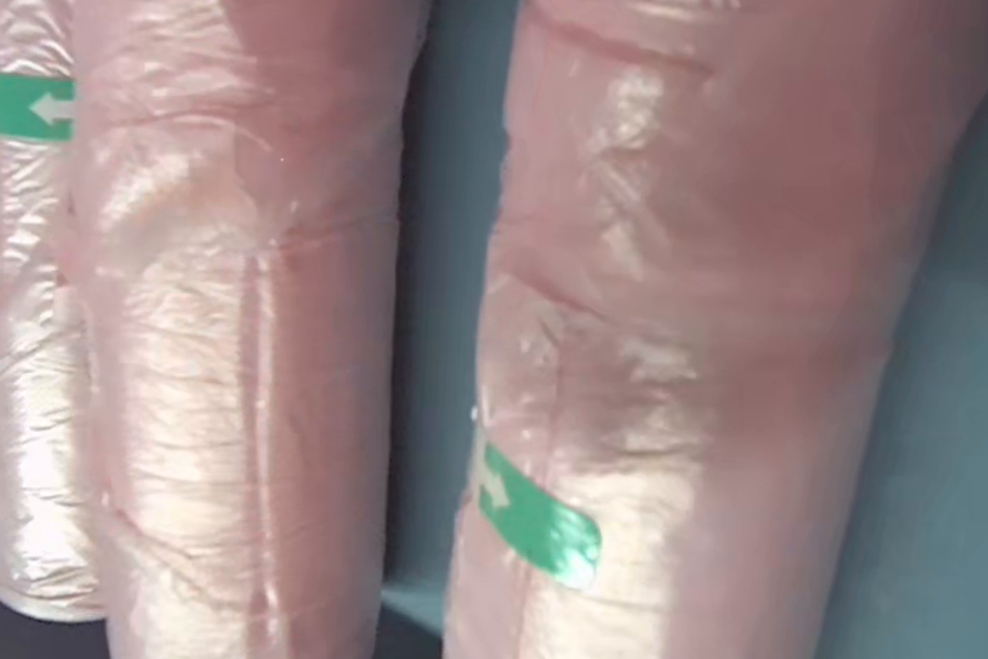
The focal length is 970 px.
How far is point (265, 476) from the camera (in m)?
0.148
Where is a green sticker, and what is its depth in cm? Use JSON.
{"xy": [549, 531], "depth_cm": 11.6}
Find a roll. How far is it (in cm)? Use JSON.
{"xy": [255, 0], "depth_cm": 12.9}
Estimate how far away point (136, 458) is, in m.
0.149
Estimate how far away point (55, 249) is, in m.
0.167
